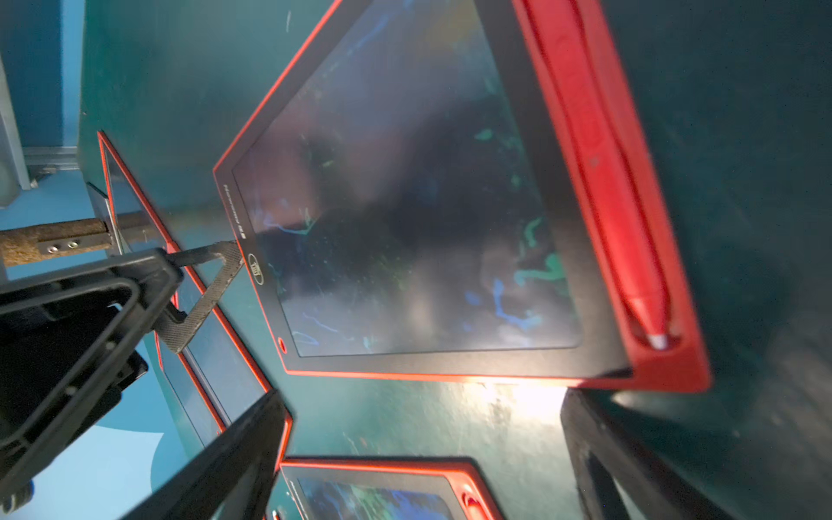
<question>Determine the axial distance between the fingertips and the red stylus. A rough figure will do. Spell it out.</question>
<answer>thirteen millimetres</answer>
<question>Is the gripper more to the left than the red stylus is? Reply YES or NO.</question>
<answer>YES</answer>
